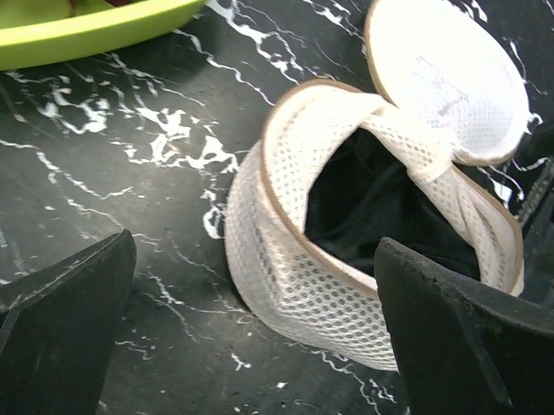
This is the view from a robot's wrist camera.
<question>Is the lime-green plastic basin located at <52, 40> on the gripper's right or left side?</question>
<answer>left</answer>
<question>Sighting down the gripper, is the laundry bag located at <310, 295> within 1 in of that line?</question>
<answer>nope</answer>
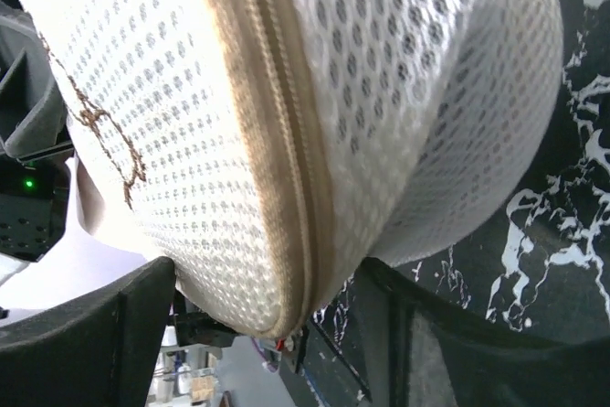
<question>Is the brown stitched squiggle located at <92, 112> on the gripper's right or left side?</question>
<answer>left</answer>
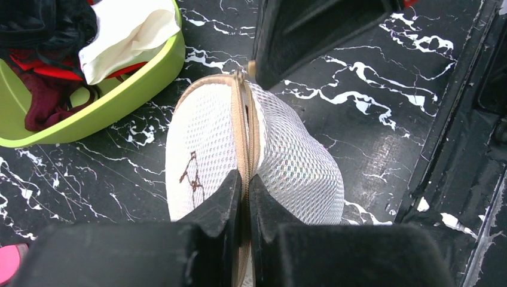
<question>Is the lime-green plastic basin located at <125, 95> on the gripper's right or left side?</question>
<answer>left</answer>
